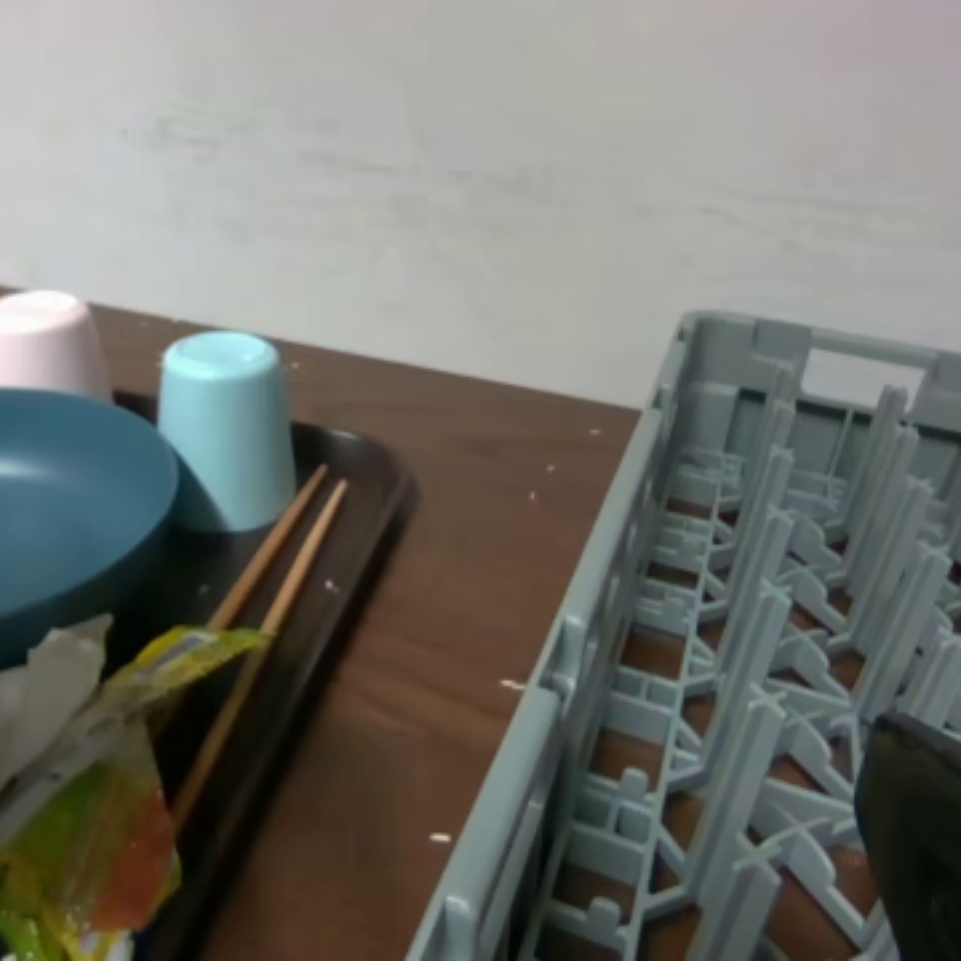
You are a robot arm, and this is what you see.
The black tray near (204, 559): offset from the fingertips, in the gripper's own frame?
10.4 centimeters left, 13.6 centimeters down and 28.7 centimeters forward.
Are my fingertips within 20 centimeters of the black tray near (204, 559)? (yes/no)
No.
